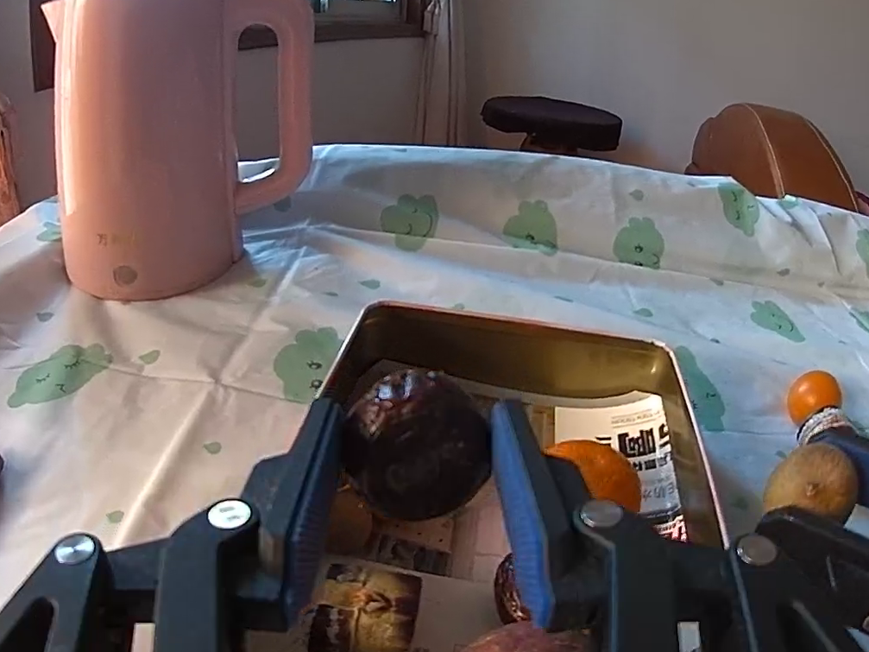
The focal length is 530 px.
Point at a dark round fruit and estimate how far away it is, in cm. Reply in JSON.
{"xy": [418, 452], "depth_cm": 11.2}
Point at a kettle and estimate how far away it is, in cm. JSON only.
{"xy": [150, 191], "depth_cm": 30.1}
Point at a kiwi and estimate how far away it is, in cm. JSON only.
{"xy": [816, 479], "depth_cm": 9.0}
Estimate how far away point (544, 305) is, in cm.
33.0
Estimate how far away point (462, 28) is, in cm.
219.3
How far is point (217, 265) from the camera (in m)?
0.353
